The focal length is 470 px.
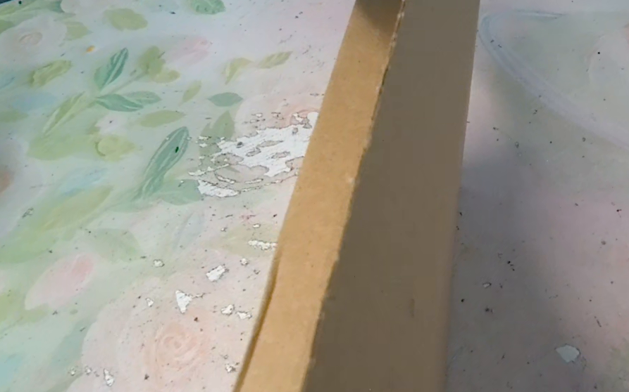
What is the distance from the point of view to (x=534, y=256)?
273 mm

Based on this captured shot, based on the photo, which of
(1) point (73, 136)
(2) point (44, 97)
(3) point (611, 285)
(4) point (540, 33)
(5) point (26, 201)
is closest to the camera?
(3) point (611, 285)

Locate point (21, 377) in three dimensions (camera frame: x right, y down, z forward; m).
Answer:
(-0.166, 0.103, 0.332)

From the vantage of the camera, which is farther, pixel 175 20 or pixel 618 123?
pixel 175 20

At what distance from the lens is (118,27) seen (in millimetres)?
529

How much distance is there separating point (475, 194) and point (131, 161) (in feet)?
0.86

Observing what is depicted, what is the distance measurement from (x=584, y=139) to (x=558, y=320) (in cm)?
13.6

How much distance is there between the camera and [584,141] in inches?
12.21

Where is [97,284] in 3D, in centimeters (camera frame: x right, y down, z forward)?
(-13.3, 5.7, 35.6)

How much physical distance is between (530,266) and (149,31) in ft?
1.34

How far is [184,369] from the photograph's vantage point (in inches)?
11.86

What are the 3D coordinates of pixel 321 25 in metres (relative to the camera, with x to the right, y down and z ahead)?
(0.012, -0.143, 0.461)

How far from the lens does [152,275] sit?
0.35m

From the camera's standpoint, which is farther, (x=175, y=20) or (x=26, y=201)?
(x=175, y=20)

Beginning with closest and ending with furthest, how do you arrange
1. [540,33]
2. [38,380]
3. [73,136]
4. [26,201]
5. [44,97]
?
[38,380] < [540,33] < [26,201] < [73,136] < [44,97]

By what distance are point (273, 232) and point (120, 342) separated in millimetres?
108

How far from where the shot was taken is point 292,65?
437mm

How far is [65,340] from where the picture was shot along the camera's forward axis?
0.34m

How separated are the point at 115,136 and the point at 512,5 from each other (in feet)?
1.14

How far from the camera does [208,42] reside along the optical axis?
48.3 centimetres

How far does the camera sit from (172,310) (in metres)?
0.33

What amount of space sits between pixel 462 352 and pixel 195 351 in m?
0.16
